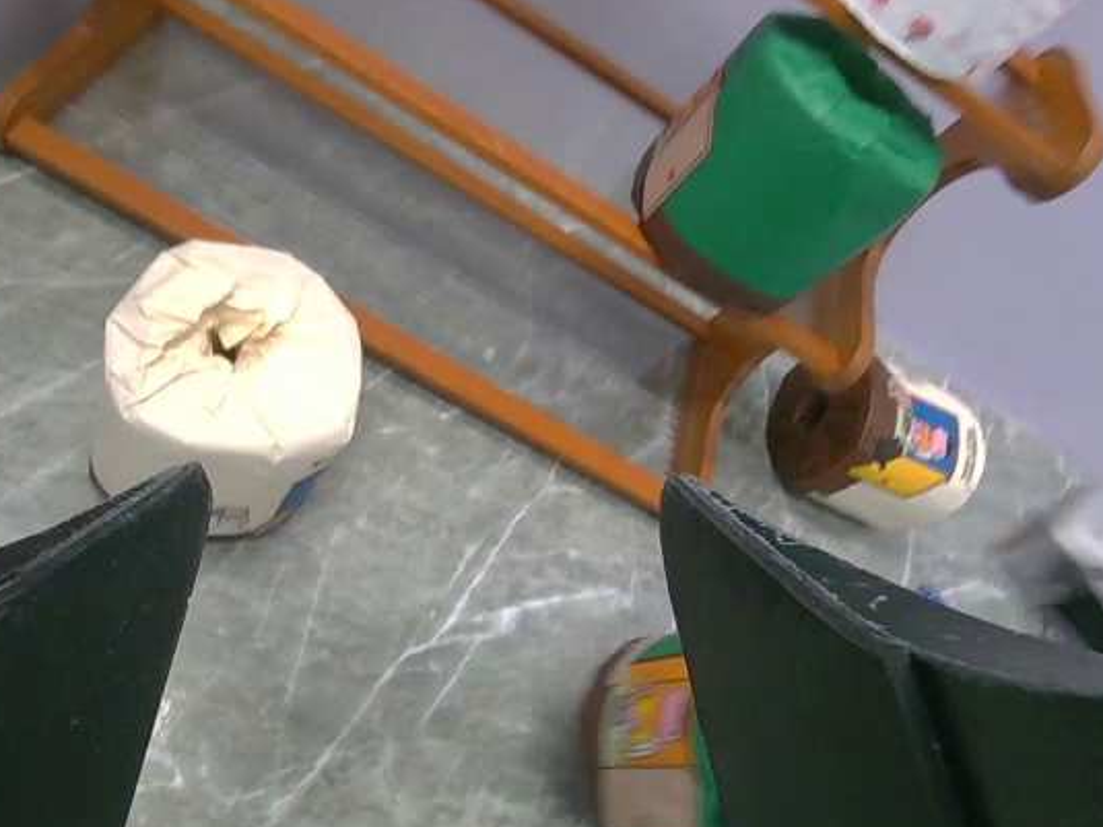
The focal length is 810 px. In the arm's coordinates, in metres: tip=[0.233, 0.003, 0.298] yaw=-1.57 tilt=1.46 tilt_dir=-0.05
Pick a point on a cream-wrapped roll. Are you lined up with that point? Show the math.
Cream-wrapped roll: pixel (229, 343)
Going straight down, the gripper lands at: (175, 731)
Error right in the image ≈ -0.022 m (as if seen from straight overhead; perspective puts the point's pixel right of the landing spot)
Error up in the image ≈ 0.150 m
Image right, in the arm's axes = (cos(yaw), sin(yaw)) = (cos(-1.57), sin(-1.57)) = (0.001, -1.000)
Image up, in the arm's axes = (-sin(yaw), cos(yaw)) = (1.000, 0.001)
Move = error right × image right + error up × image up = -0.022 × (0.001, -1.000) + 0.150 × (1.000, 0.001) = (0.150, 0.022) m
Target = tip + move = (0.233, 0.003) + (0.150, 0.022) = (0.383, 0.025) m
Distance to move = √(0.150² + 0.022²) = 0.152 m
Lined up (within 0.02 m)? 0.152 ≥ 0.02, so no
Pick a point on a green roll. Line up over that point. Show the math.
Green roll: pixel (803, 153)
Going straight down, the gripper lands at: (175, 731)
Error right in the image ≈ 0.185 m
Error up in the image ≈ 0.220 m
Image right, in the arm's axes = (cos(yaw), sin(yaw)) = (cos(-1.57), sin(-1.57)) = (0.001, -1.000)
Image up, in the arm's axes = (-sin(yaw), cos(yaw)) = (1.000, 0.001)
Move = error right × image right + error up × image up = 0.185 × (0.001, -1.000) + 0.220 × (1.000, 0.001) = (0.220, -0.185) m
Target = tip + move = (0.233, 0.003) + (0.220, -0.185) = (0.453, -0.182) m
Distance to move = √(0.220² + (-0.185)²) = 0.287 m
Lined up to begin with (within 0.02 m)? 0.287 ≥ 0.02, so no
